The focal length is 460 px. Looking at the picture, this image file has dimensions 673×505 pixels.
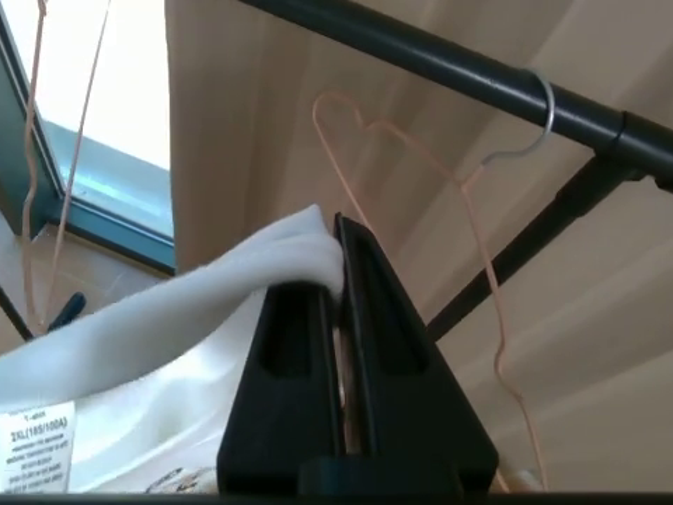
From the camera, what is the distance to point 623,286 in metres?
0.648

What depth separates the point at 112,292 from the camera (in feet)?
4.543

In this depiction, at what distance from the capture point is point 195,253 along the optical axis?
95.2 centimetres

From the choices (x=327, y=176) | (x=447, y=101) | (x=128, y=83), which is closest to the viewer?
(x=447, y=101)

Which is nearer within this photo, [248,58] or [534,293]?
[248,58]

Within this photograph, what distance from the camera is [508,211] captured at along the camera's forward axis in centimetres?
61.5

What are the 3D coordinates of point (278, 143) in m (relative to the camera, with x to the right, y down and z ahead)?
(-0.085, -0.158, 0.659)

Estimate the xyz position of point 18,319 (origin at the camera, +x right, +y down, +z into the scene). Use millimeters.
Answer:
(-773, 163, 1035)

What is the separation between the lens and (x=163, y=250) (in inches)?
56.85

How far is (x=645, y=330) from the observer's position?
0.682 metres

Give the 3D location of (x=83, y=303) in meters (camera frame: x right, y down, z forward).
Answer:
(-0.776, 0.158, 1.328)

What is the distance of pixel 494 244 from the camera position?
2.234ft

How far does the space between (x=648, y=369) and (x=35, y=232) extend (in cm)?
162.6

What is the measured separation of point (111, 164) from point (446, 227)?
3.399 ft

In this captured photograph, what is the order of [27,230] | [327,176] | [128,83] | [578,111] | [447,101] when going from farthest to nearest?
[27,230] → [128,83] → [327,176] → [447,101] → [578,111]

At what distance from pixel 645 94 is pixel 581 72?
65 mm

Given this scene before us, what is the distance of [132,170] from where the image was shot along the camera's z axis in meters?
1.257

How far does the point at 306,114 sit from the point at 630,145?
0.407 m

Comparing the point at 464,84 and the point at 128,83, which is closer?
the point at 464,84

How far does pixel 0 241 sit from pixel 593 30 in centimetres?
163.6

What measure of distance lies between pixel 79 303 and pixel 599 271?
1325 millimetres

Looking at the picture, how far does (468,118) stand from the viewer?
52.7 cm

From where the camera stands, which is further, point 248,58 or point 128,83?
point 128,83
